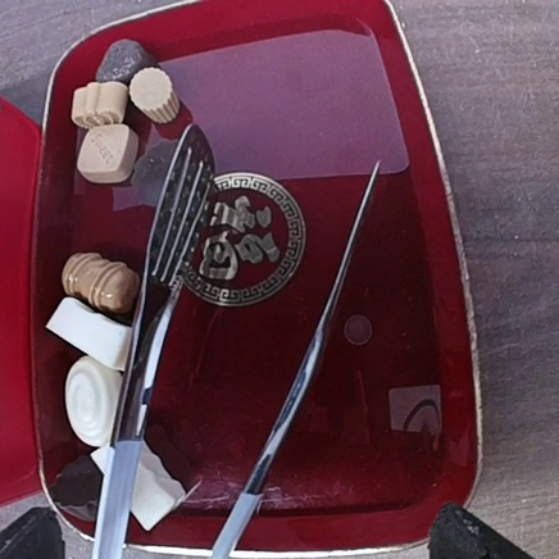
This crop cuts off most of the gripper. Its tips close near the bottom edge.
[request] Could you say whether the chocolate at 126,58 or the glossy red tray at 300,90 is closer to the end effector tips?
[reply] Should be the glossy red tray.
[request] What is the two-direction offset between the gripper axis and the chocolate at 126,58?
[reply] In gripper coordinates, pointing the fingers straight at the chocolate at 126,58 calls for a shift of 55 mm left and 122 mm up.
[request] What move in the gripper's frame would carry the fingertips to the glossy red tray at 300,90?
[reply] Shift 26 mm right, 103 mm up and 136 mm forward.
